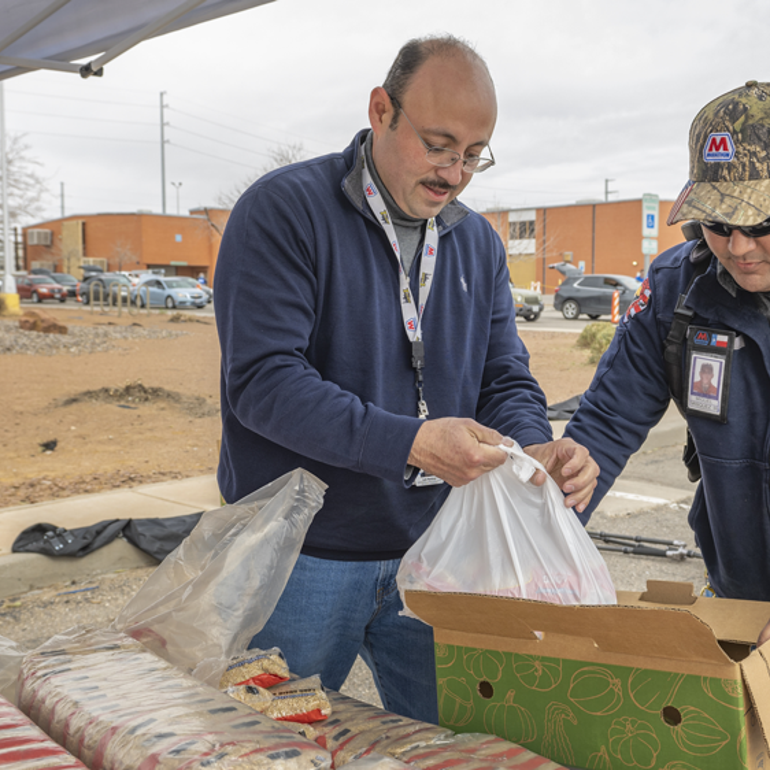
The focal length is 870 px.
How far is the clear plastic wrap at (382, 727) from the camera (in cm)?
142.5
